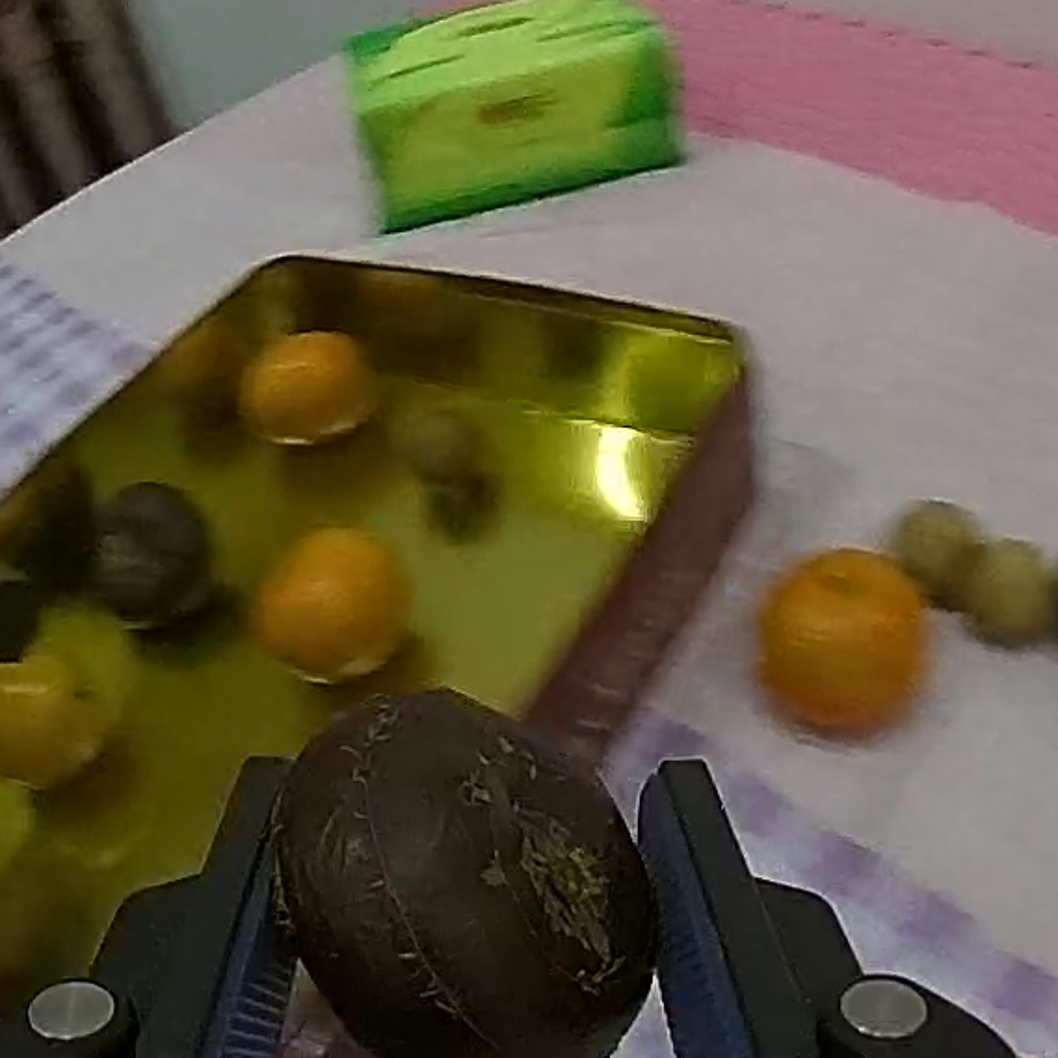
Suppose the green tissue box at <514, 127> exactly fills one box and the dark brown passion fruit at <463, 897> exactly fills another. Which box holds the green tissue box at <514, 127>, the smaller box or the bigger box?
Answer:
the bigger box
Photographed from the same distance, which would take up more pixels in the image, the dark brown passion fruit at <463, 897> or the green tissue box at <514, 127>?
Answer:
the green tissue box
